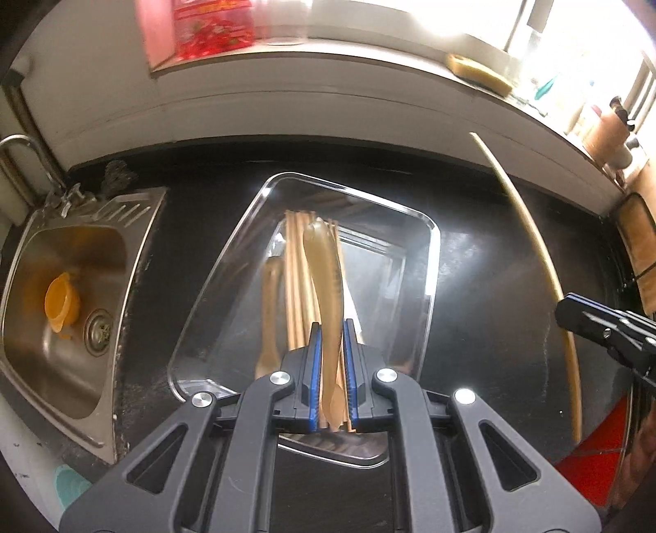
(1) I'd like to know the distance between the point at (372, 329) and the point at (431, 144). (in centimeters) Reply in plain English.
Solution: A string stretched from the point at (372, 329) to the point at (431, 144) would measure 29.6 centimeters.
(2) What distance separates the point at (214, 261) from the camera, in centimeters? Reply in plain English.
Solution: The depth of the point at (214, 261) is 27.8 centimeters.
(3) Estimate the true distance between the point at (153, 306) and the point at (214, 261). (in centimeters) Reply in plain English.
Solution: The point at (214, 261) lies at a distance from the point at (153, 306) of about 9.5 centimeters.
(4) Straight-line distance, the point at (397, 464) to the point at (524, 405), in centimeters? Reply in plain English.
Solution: The direct distance between the point at (397, 464) and the point at (524, 405) works out to 33.4 centimeters.
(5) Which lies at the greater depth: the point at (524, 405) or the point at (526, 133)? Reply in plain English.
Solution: Between the point at (524, 405) and the point at (526, 133), the one lying at greater depth is the point at (526, 133).
